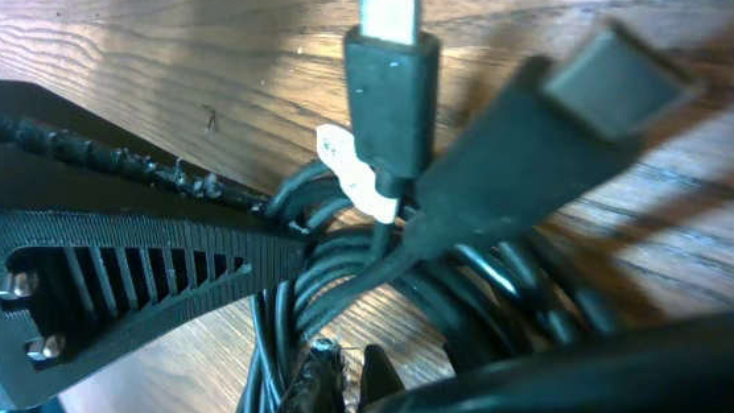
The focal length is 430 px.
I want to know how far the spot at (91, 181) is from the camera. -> 9 cm
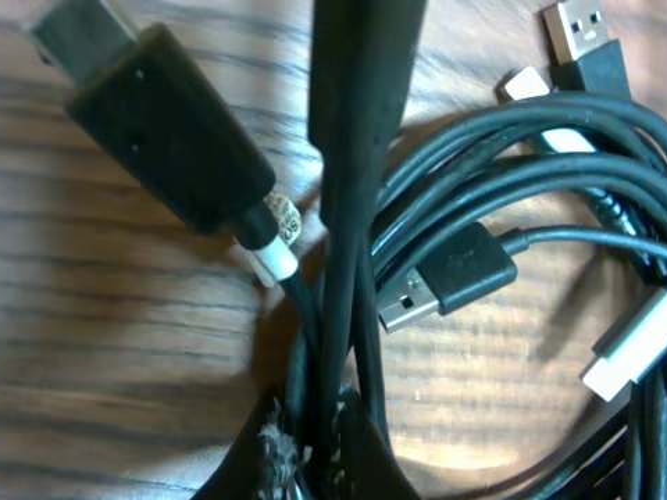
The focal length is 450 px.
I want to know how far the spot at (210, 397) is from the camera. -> 9 cm
